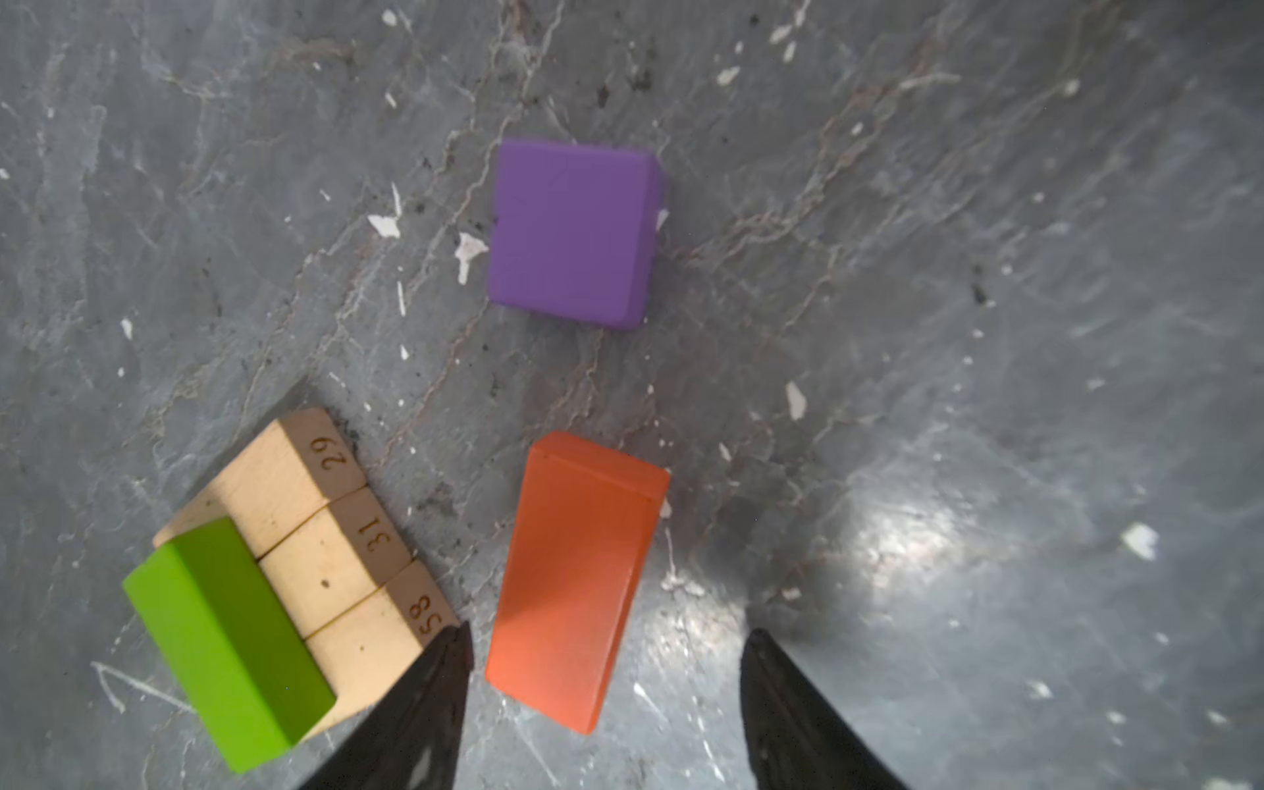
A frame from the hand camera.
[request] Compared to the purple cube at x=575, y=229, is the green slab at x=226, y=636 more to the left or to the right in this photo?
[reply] left
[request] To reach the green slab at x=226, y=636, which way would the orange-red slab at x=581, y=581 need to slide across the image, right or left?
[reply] left
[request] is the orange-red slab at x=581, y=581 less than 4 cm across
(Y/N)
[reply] Y
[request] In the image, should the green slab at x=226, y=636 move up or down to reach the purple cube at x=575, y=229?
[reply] up
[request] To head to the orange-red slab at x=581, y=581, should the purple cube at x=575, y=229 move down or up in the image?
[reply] down
